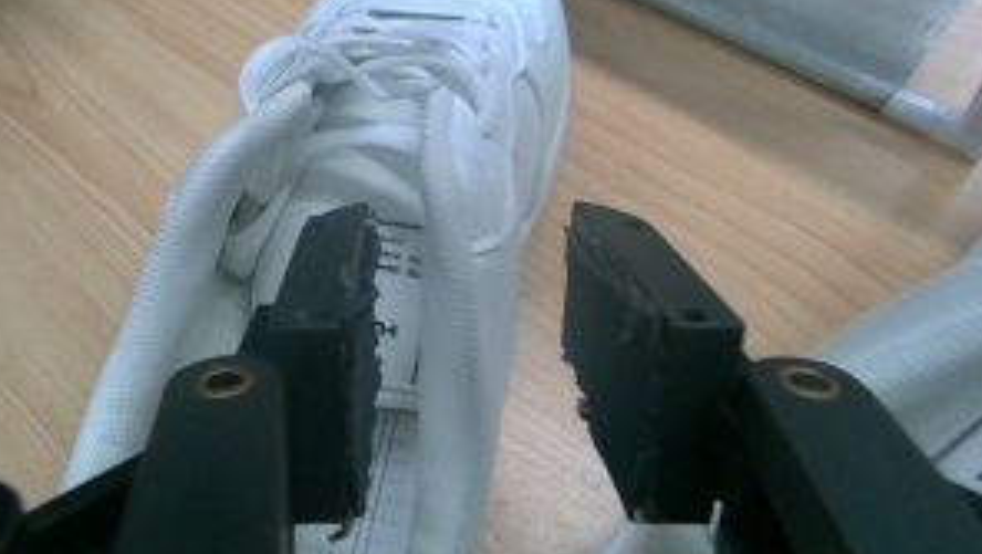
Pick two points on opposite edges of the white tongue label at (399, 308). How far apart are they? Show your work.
Actual size ≈ 4.4 cm
Edges: (399, 223), (399, 406)
Size in the image = 406 - 223 = 183 px
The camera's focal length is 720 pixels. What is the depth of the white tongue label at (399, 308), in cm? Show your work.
Distance from the camera = focal length * actual size / size in the image = 720 * 4.4 / 183 = 17.3 cm
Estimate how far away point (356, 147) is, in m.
0.18
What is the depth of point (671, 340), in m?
0.07
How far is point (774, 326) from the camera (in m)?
0.22
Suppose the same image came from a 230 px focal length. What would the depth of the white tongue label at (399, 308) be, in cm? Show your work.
Distance from the camera = focal length * actual size / size in the image = 230 * 4.4 / 183 = 5.5 cm
